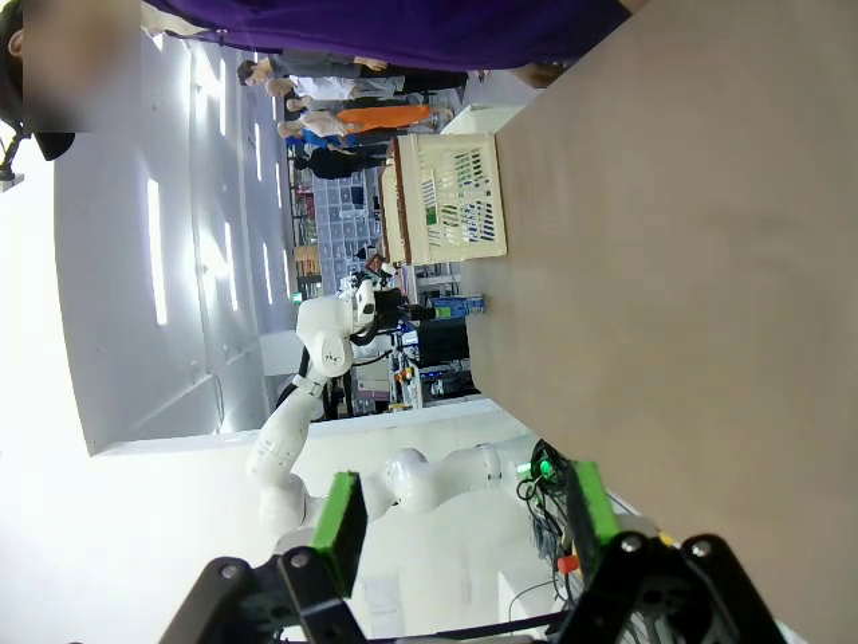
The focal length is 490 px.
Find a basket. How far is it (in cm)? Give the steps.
Position in the image: (448, 187)
Edge pixels: (435, 136), (448, 260)
Size in pixels = √((448 - 435)² + (260 - 136)²) = 125 px
True size ≈ 23.0 cm
Depth = focal length · true size / size in pixels = 490 · 23.0 / 125 = 90.2 cm
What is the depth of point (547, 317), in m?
0.76
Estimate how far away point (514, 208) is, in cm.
82.6
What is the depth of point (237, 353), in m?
4.44
